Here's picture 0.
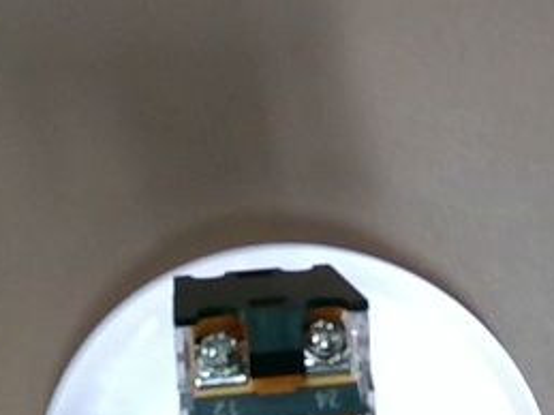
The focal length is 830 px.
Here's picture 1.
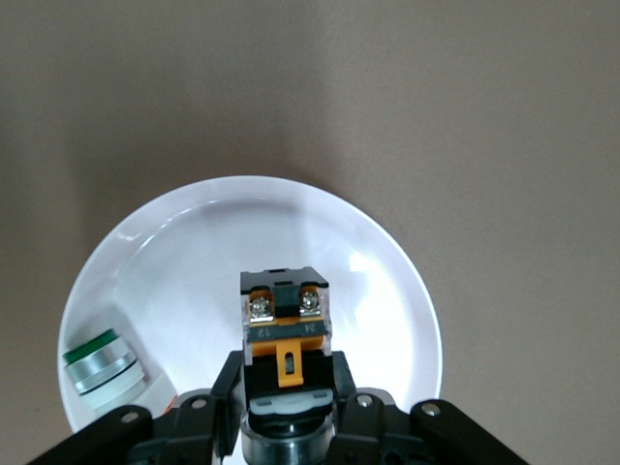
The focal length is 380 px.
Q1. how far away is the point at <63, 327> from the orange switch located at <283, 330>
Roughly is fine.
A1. 115 millimeters

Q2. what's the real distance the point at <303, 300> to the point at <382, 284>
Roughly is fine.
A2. 60 millimeters

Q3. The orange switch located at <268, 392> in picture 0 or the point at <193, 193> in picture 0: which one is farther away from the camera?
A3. the point at <193, 193> in picture 0

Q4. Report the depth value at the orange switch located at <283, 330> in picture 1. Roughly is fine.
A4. 131 millimeters

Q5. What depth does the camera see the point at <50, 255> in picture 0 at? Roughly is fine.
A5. 311 millimeters

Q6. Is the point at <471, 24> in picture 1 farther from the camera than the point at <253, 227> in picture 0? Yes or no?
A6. no

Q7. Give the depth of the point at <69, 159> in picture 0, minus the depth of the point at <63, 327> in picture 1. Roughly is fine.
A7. 133 millimeters

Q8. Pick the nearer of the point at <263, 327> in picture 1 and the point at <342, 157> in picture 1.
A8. the point at <263, 327> in picture 1

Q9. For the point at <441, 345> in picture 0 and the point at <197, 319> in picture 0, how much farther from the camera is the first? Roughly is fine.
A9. 152 millimeters

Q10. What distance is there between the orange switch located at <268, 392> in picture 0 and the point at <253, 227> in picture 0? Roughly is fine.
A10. 172 millimeters

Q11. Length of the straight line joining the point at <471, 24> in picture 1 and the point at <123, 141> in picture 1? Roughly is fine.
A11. 183 millimeters

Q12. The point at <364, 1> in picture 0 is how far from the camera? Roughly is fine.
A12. 293 millimeters

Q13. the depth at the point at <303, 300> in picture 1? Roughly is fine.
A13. 139 millimeters

